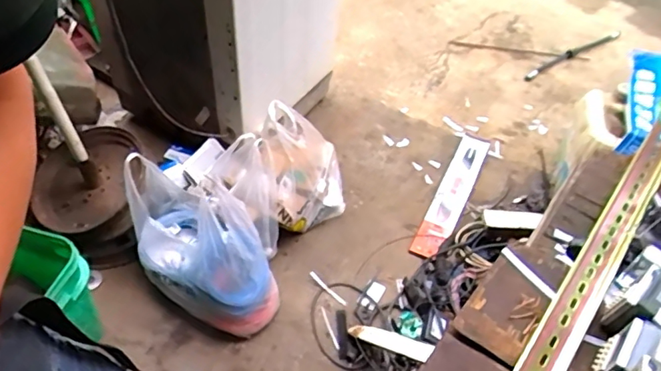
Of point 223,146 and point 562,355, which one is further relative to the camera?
point 223,146

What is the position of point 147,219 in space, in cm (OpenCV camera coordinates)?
(-45.0, 8.3, 127.7)

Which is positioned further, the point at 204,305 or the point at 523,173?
the point at 523,173

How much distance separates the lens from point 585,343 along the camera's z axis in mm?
448

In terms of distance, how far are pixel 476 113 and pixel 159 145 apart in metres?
1.197

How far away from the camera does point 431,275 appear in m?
1.414

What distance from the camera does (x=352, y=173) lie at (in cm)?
175.1

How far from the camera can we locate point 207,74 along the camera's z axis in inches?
57.65

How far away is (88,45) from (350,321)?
5.299 ft

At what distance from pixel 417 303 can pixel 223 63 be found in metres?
0.820

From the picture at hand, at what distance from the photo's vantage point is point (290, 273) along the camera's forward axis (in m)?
1.454

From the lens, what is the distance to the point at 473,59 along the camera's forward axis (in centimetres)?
238.8

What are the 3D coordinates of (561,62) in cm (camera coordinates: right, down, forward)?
(103.2, -54.9, 232.0)

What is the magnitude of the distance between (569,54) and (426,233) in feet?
4.366

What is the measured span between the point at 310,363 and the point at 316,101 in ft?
3.170

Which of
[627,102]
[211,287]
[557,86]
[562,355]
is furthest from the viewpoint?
[557,86]

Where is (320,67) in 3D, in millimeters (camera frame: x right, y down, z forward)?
(-33, -375, 1657)

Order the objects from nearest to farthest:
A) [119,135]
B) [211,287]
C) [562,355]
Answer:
[562,355] → [211,287] → [119,135]

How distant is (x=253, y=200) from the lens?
1.400m

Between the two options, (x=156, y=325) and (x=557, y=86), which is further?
(x=557, y=86)

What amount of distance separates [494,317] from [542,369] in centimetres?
5.8

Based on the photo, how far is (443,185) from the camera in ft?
5.428

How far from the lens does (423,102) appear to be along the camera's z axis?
87.55 inches
